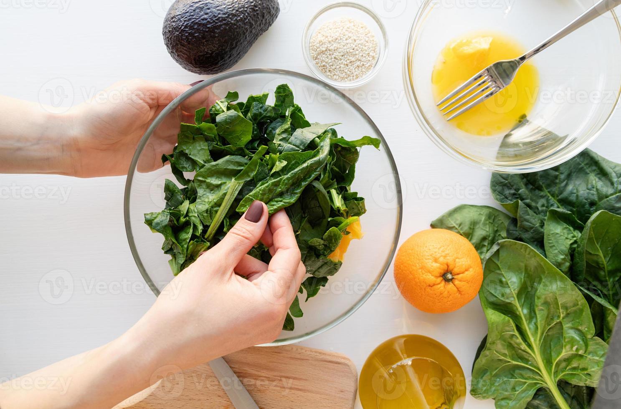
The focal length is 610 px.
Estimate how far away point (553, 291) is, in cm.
51.9
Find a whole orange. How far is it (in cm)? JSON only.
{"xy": [438, 271], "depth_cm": 49.4}
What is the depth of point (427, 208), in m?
0.56
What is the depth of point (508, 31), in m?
0.54
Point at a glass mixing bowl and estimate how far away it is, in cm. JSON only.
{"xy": [366, 184], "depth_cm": 51.1}
